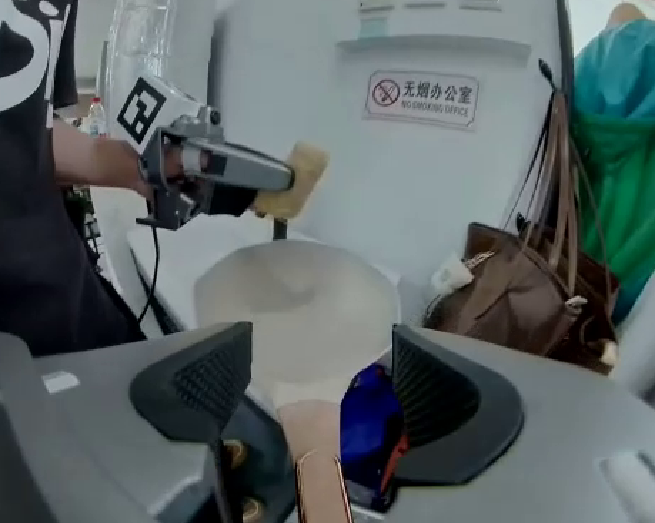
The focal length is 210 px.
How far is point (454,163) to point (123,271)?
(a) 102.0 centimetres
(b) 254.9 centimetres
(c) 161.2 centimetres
a
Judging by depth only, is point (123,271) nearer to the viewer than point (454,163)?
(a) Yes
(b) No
b
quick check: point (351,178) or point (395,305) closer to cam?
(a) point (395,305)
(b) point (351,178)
a
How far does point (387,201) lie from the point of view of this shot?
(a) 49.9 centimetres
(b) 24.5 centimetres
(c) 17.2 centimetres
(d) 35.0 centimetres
a
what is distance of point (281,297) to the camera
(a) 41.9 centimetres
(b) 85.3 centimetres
a
